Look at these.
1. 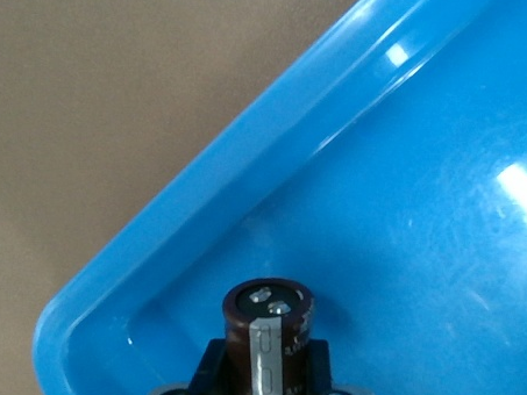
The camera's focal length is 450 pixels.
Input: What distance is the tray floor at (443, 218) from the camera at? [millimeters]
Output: 155 millimeters
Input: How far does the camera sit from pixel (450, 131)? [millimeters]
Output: 150 millimeters
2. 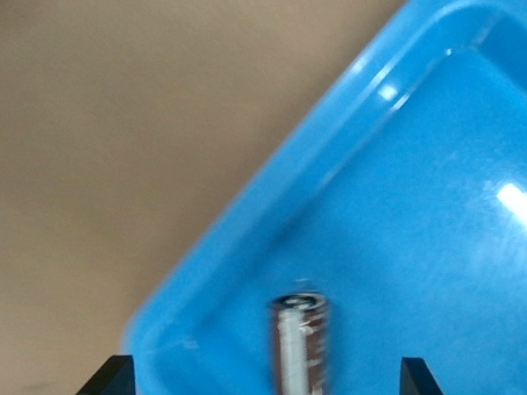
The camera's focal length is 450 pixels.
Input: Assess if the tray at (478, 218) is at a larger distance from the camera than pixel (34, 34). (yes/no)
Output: No
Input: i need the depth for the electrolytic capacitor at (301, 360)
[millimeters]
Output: 212 millimeters
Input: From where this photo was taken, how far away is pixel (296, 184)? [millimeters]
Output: 206 millimeters
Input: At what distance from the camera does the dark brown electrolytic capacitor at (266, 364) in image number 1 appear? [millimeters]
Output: 142 millimeters
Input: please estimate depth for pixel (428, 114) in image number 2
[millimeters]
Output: 211 millimeters
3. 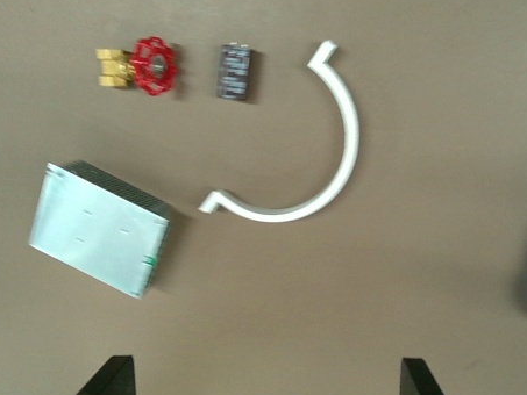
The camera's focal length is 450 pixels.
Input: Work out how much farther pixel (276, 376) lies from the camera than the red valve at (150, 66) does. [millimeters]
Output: 97 millimeters
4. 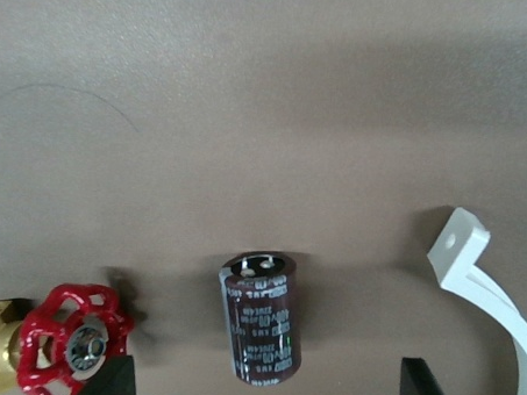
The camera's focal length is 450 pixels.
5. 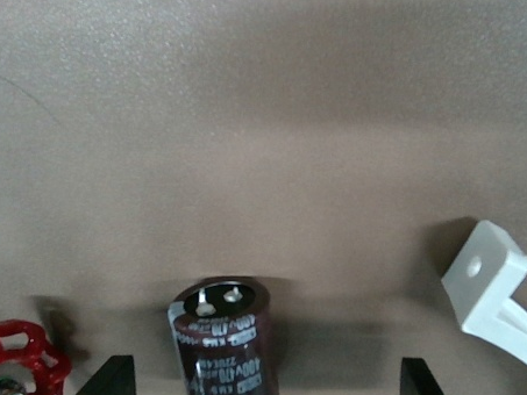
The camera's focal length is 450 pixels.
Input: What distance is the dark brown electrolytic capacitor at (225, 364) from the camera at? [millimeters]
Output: 126 millimeters
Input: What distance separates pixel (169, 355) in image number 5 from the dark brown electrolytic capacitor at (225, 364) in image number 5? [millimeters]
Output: 44 millimeters
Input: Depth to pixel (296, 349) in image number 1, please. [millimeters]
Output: 142 millimeters
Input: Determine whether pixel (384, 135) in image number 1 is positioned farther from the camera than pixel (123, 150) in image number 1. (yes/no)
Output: No
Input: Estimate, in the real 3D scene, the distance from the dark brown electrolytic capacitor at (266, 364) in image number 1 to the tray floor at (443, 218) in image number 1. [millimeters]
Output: 79 millimeters
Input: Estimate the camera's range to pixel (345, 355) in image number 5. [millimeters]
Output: 154 millimeters
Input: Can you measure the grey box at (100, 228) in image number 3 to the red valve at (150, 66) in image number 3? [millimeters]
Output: 169 millimeters
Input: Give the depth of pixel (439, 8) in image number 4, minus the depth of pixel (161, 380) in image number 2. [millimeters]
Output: -76 millimeters
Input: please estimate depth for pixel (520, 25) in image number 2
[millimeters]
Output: 174 millimeters
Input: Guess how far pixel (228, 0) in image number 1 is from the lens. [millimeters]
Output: 164 millimeters
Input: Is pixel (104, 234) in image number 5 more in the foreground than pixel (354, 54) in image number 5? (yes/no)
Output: No
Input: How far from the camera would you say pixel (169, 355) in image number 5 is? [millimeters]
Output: 162 millimeters
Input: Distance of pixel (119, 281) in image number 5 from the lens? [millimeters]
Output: 155 millimeters
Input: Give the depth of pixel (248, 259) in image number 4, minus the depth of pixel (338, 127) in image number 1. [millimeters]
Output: 27 millimeters
